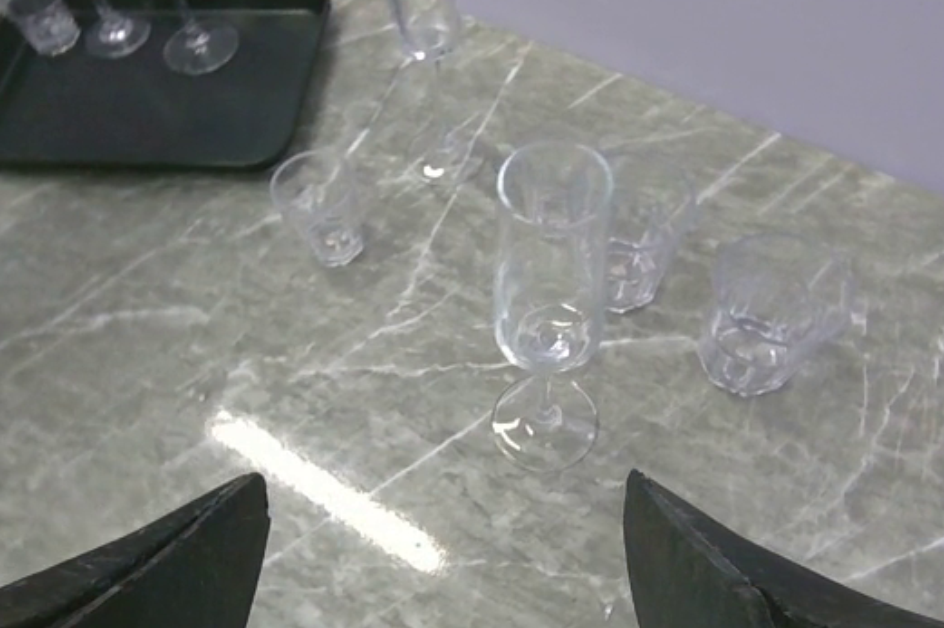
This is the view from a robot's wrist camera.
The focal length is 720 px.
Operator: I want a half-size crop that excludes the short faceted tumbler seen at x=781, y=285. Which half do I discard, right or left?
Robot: Right.
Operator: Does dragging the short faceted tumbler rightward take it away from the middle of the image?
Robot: Yes.
